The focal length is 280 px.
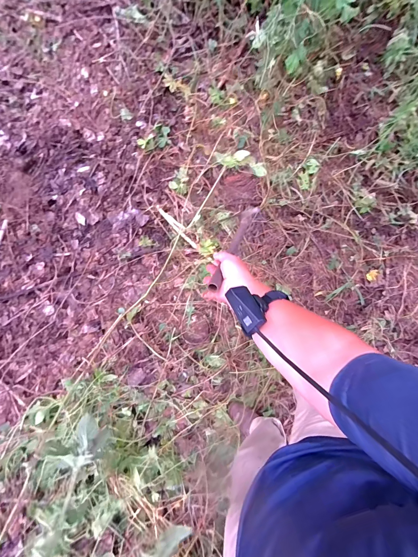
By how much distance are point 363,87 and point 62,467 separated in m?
2.148

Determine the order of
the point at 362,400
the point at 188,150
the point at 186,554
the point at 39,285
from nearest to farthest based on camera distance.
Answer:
the point at 362,400, the point at 186,554, the point at 39,285, the point at 188,150

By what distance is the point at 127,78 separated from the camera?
1.525 meters

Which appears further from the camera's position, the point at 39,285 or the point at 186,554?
the point at 39,285

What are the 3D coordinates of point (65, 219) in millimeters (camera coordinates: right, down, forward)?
(-717, -294, 1418)

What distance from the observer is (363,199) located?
1.304 meters

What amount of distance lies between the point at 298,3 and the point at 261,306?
4.182 feet

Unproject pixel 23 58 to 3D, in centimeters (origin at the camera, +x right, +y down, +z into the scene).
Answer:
(-103.7, -122.9, 158.3)

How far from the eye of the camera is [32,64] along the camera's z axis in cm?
158.3

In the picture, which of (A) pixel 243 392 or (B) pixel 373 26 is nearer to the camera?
(A) pixel 243 392

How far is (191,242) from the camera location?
130.2 cm

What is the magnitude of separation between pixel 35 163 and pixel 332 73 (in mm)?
1568

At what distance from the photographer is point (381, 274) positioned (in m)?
1.284

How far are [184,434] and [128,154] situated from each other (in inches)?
53.06

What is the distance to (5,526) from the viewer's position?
106.7 cm

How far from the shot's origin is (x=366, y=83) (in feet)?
4.695

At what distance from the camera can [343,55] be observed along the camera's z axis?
4.594ft

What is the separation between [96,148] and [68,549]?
1721 mm

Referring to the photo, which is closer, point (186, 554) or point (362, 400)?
point (362, 400)

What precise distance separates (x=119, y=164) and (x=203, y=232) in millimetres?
589

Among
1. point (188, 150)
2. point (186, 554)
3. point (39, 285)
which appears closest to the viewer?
point (186, 554)

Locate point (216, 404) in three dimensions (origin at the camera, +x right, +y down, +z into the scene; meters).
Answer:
(0.030, 0.490, 1.103)

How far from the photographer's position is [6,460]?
110.4cm
